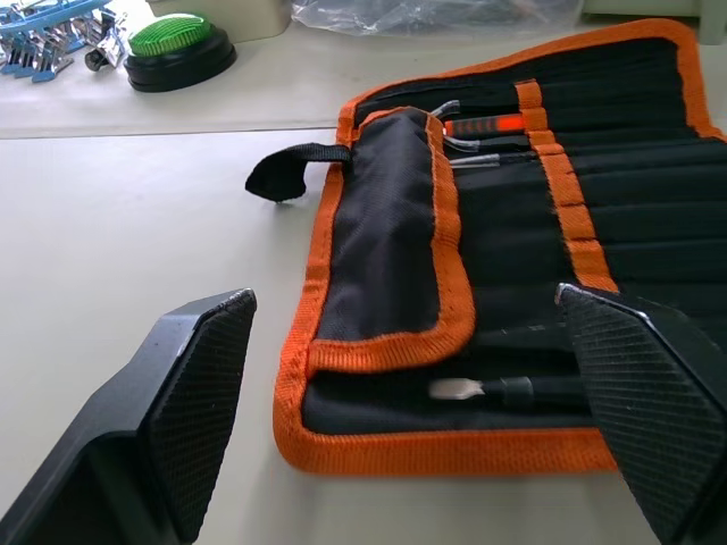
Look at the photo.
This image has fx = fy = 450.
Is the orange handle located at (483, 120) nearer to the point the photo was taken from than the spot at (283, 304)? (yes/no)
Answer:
No.
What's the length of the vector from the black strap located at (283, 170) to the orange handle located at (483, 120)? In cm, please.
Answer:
9.6
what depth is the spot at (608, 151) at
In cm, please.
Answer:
18.1
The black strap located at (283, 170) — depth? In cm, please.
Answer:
20.0
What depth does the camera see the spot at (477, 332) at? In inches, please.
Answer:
5.2
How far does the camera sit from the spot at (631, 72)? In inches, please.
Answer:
8.2
